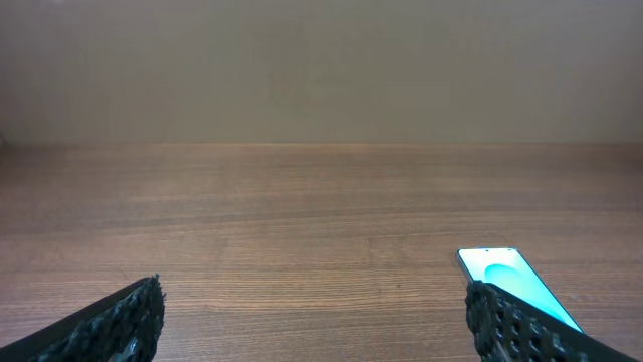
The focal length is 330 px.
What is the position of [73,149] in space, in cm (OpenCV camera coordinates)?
(-45.5, -6.0, 59.0)

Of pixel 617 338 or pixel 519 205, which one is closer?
pixel 617 338

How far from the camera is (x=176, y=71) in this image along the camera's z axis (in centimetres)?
56.0

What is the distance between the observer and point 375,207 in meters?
0.445

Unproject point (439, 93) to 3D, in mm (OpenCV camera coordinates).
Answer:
(215, -163, 594)

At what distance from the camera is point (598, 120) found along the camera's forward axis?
633mm

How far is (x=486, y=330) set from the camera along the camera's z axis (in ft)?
0.296

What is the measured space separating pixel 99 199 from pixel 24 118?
1.007 ft

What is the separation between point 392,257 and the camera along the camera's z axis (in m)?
0.361

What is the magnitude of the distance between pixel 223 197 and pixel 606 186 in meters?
0.593

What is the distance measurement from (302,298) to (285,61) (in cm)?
40.5

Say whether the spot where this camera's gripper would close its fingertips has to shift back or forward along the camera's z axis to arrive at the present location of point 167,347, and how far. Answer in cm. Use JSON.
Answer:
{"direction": "forward", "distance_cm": 16.8}

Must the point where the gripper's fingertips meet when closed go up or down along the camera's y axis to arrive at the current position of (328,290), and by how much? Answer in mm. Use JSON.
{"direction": "down", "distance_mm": 72}

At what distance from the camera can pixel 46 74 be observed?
0.553m

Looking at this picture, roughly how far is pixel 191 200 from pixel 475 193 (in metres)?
0.410

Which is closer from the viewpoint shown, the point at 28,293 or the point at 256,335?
the point at 256,335

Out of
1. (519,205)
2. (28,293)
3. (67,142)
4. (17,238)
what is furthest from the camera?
(67,142)

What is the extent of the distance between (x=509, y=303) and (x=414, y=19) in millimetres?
550

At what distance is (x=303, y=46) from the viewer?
547 millimetres

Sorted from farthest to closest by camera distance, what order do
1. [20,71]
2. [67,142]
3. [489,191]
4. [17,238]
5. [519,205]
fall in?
[67,142]
[20,71]
[489,191]
[519,205]
[17,238]

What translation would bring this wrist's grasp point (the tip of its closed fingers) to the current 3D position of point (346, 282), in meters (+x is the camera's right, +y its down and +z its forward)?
(0.025, 0.067, 0.233)

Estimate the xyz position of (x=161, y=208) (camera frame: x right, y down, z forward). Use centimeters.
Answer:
(-21.5, 3.6, 43.3)

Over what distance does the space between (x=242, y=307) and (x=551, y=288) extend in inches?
12.06

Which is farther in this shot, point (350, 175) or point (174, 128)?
point (174, 128)

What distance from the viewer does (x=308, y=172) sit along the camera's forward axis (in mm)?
531

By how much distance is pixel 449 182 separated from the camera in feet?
1.674

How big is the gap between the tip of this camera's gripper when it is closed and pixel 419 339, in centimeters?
22.1
